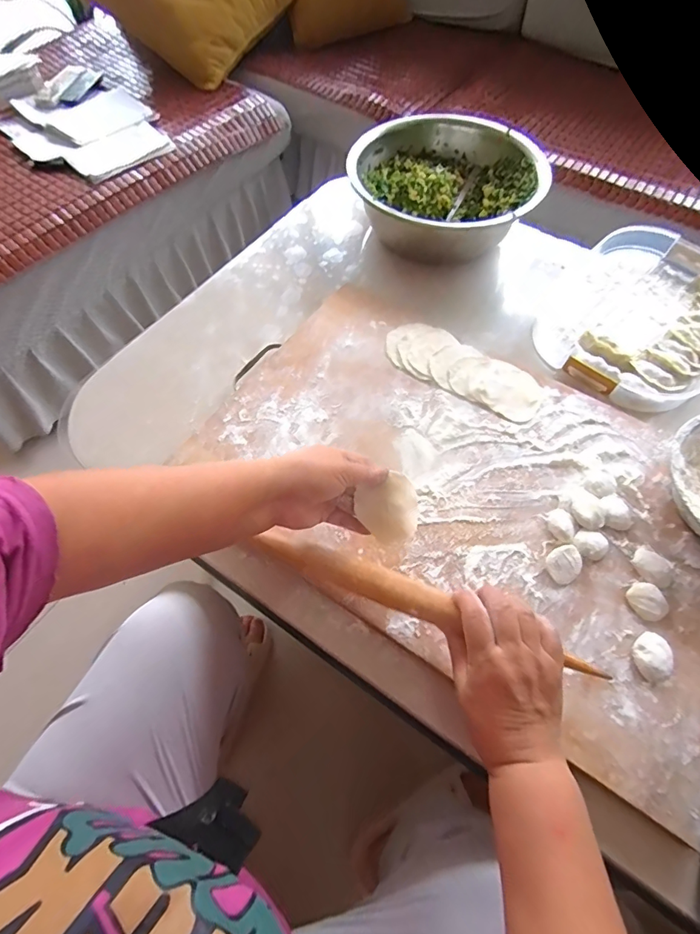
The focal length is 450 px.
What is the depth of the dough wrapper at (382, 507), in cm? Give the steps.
Edge pixels: (389, 471), (389, 544)
Physical size ~ 6.6 cm
Apparent size = 544 - 471 = 73 px
Distance from the camera = focal length * physical size / apparent size = 450 * 6.6 / 73 = 40.7 cm
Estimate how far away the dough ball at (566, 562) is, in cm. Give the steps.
Edge pixels: (563, 544), (563, 586)
Physical size ~ 4.0 cm
Apparent size = 586 - 544 = 42 px
Distance from the camera = focal length * physical size / apparent size = 450 * 4.0 / 42 = 42.9 cm
